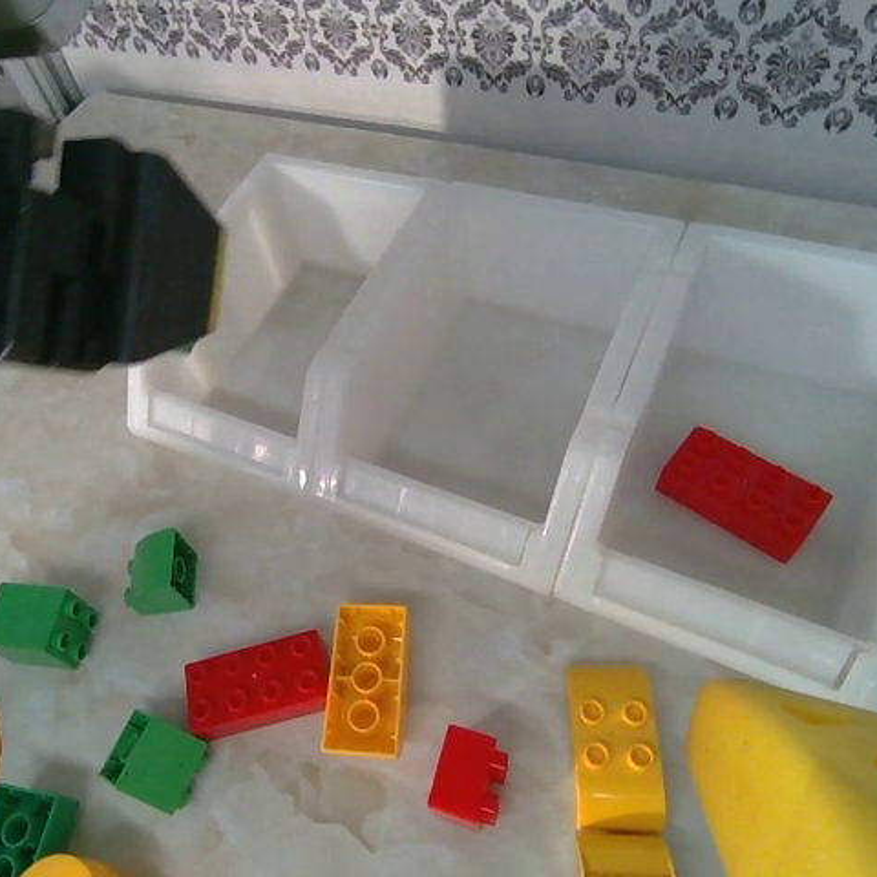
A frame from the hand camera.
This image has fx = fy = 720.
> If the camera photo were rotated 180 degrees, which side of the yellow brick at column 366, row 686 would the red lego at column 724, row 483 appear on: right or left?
left
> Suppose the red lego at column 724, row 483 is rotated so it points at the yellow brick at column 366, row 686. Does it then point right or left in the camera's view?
left
